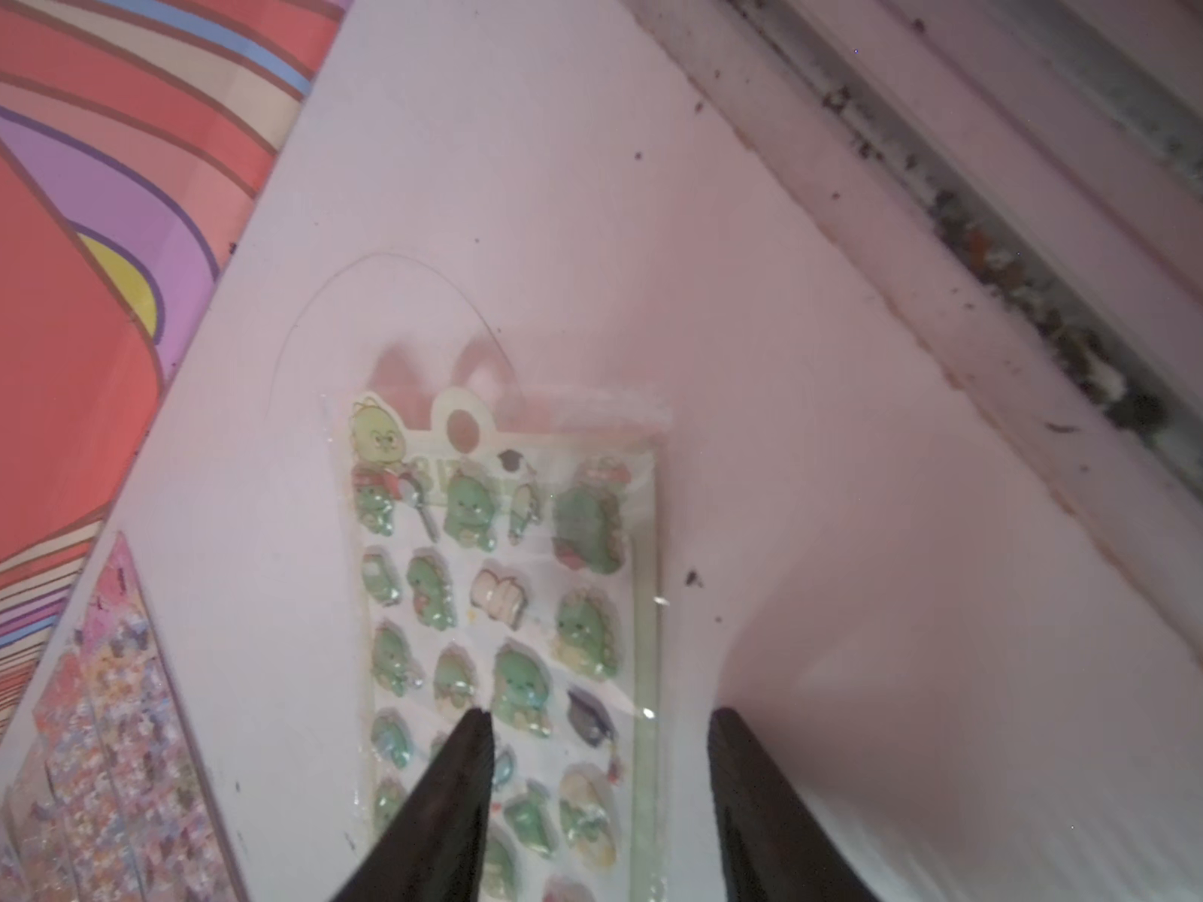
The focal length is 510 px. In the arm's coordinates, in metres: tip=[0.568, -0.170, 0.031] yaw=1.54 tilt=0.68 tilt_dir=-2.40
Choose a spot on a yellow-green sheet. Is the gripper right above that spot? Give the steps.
Yellow-green sheet: pixel (517, 594)
Spot straight below the gripper: (643, 701)
Offset right in the picture: about -0.035 m
Offset up in the picture: about 0.017 m
Picture right, in the arm's axes = (cos(yaw), sin(yaw)) = (cos(1.54), sin(1.54)) = (0.031, 1.000)
Picture up, in the arm's axes = (-sin(yaw), cos(yaw)) = (-1.000, 0.031)
Move = offset right * picture right + offset up * picture up = -0.035 * (0.031, 1.000) + 0.017 * (-1.000, 0.031) = (-0.018, -0.034) m
New position = tip + move = (0.568, -0.170) + (-0.018, -0.034) = (0.550, -0.204) m
Length of the move = sqrt((-0.018)^2 + (-0.034)^2) = 0.038 m
Lined up (within 0.02 m)? 0.038 >= 0.02, so no
